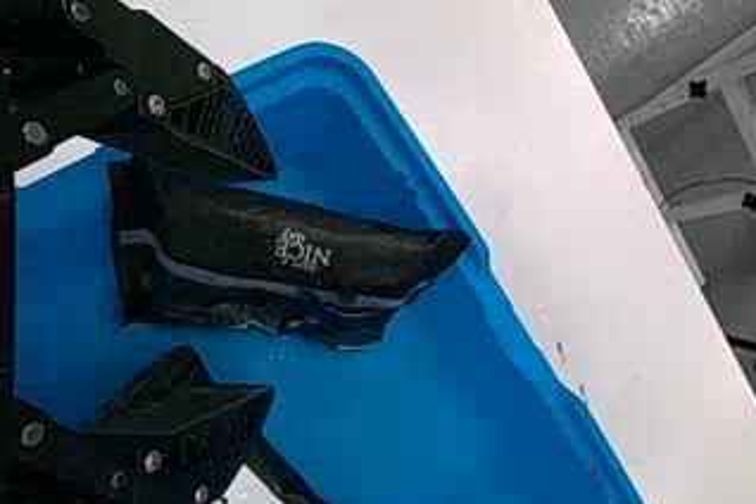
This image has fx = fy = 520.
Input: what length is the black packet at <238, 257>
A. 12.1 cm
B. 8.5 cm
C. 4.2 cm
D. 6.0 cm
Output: A
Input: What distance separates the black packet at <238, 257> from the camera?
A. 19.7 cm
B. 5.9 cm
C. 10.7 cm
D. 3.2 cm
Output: A
